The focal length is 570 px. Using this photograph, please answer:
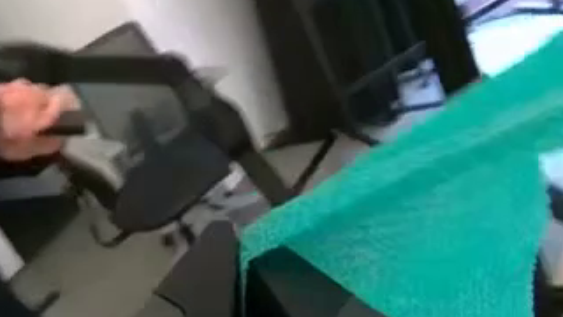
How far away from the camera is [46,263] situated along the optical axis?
131.12 inches

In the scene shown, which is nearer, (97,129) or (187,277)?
(187,277)

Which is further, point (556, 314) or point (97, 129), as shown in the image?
point (97, 129)

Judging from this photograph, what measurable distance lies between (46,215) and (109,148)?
1.721 m

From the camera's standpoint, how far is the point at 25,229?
3.580 metres

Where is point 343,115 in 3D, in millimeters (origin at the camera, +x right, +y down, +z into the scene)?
(311, -228, 3081)

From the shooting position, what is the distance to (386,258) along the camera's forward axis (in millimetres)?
116

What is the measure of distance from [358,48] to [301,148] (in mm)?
721

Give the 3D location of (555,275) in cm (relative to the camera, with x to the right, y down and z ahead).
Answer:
(35.4, 15.4, 82.3)

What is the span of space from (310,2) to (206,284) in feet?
9.134

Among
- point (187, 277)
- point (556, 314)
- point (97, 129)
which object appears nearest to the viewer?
point (187, 277)

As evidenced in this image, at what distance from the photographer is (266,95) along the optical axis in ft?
10.864

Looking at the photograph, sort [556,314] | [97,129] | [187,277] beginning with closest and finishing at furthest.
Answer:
1. [187,277]
2. [556,314]
3. [97,129]

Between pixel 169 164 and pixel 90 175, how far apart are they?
0.534 m

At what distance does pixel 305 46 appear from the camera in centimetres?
301.9

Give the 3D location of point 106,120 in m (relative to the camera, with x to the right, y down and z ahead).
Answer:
(-0.792, -0.171, 2.473)

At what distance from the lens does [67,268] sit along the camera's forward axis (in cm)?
315.0

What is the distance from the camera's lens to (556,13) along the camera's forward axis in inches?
124.99

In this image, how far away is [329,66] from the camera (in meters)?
2.896

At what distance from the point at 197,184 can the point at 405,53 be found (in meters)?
1.554

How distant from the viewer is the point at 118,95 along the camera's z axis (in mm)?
2532

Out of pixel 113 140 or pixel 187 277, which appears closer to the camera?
pixel 187 277

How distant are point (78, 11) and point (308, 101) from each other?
1351 millimetres
